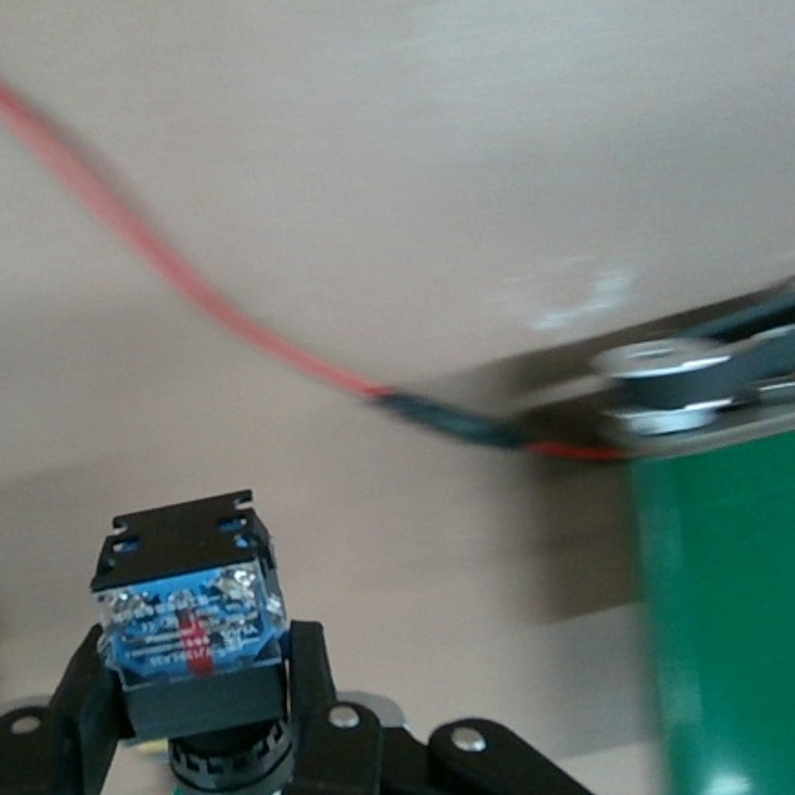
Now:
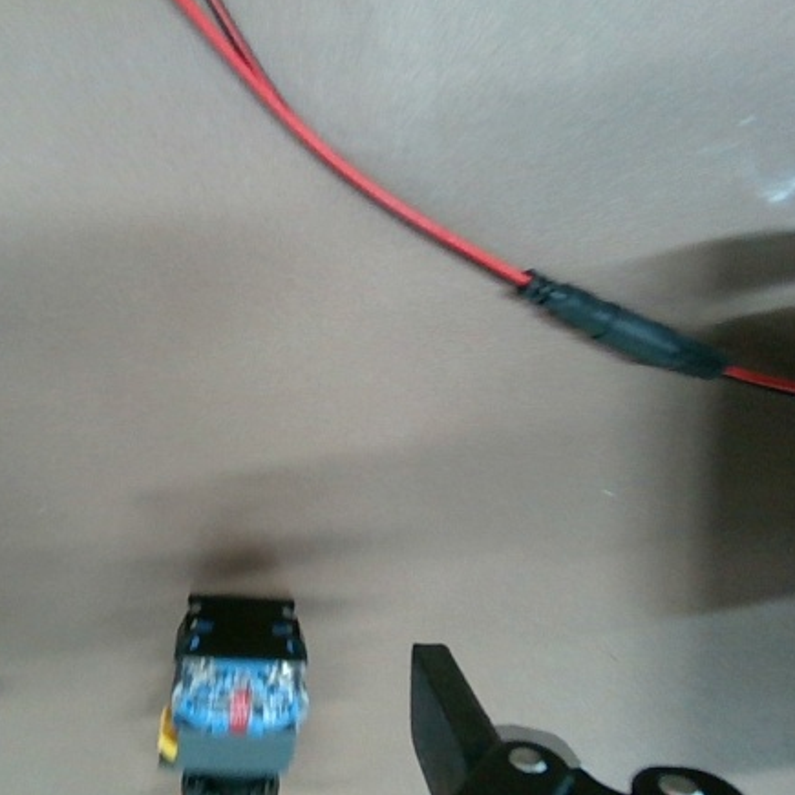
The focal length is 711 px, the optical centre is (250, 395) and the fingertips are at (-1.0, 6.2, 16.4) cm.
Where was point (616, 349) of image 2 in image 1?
[452, 435]
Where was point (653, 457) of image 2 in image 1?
[493, 509]
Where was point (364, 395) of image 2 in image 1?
[276, 474]
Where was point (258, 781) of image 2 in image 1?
[256, 730]
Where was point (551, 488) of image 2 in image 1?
[424, 535]
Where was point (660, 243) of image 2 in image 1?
[471, 362]
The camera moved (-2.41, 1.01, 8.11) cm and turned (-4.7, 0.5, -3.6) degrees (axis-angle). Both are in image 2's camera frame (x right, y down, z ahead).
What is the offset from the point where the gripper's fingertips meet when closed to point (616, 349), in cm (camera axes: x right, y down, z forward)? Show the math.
Match in image 1: (452, 435)
Lens distortion: small
Without the rotation = (452, 435) rotated by (4.7, -0.5, 3.6) degrees = (444, 389)
Parallax in x = 444 - 616 = -172 px
Pixels from centre = 444 - 250 = 194 px
Depth = (focal length * move right - pixels from centre * move ahead) / parallax = (711 * (-2.41) - 194 * 8.11) / (-172) = (-1713.51 - 1573.34) / (-172) = -3286.85 / (-172) = 19.1 cm
Right of the camera = (x - centre x) * depth / focal length = (616 - 250) * 19.1 / 711 = 9.8 cm
Down from the camera = (y - centre y) * depth / focal length = (349 - 395) * 19.1 / 711 = -1.2 cm
From the fingertips = (right, down, depth) - fingertips = (9.8, -1.2, 19.1) - (-1.0, 6.2, 16.4) = (10.8, -7.4, 2.7) cm
If I closed now, would that point be between the fingertips? no
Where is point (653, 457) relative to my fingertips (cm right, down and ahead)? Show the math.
Match in image 1: (493, 509)
Lens distortion: small
Without the rotation = (493, 509) rotated by (4.7, -0.5, 3.6) degrees = (478, 464)
Parallax in x = 478 - 653 = -175 px
Pixels from centre = 478 - 250 = 228 px
Depth = (focal length * move right - pixels from centre * move ahead) / parallax = (711 * (-2.41) - 228 * 8.11) / (-175) = (-1713.51 - 1849.08) / (-175) = -3562.59 / (-175) = 20.4 cm
Right of the camera = (x - centre x) * depth / focal length = (653 - 250) * 20.4 / 711 = 11.6 cm
Down from the camera = (y - centre y) * depth / focal length = (457 - 395) * 20.4 / 711 = 1.8 cm
From the fingertips = (right, down, depth) - fingertips = (11.6, 1.8, 20.4) - (-1.0, 6.2, 16.4) = (12.6, -4.4, 4.0) cm
If I closed now, would that point be between the fingertips? no
